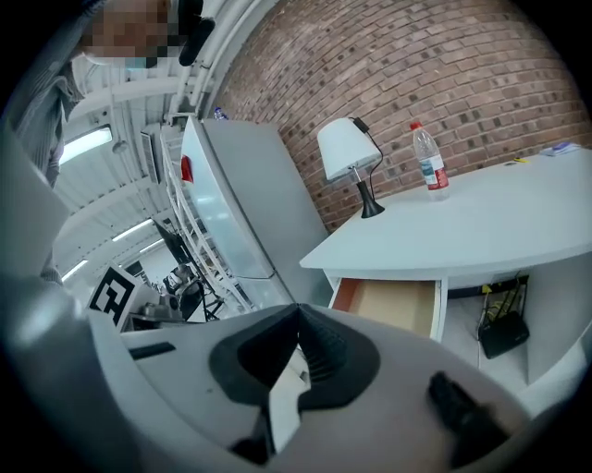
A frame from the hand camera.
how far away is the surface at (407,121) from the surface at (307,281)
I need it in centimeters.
98

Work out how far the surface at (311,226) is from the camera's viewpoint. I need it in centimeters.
87

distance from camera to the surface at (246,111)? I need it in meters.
0.99

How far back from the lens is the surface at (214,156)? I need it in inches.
20

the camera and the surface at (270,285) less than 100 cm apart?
yes

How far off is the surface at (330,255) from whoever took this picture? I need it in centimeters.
37

